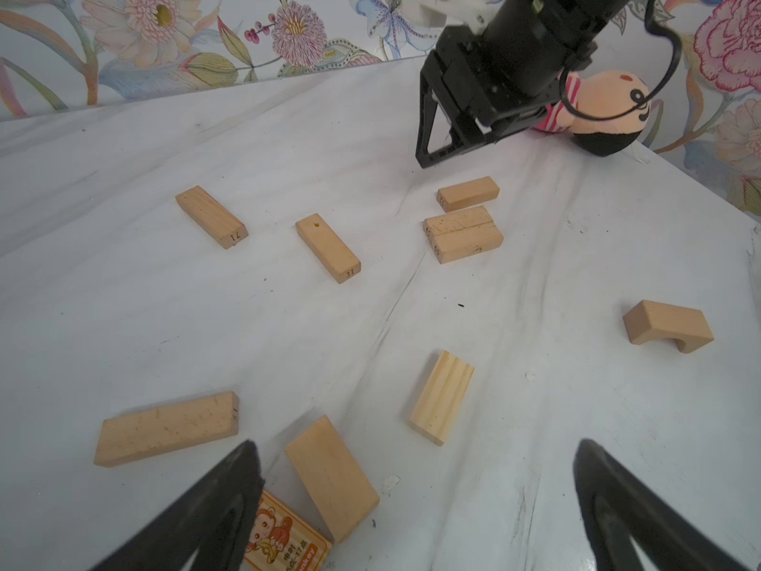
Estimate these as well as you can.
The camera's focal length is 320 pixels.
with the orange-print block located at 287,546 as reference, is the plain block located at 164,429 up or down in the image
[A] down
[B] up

B

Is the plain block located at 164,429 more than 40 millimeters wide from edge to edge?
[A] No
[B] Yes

A

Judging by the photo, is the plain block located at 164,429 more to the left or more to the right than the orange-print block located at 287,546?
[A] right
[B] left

B

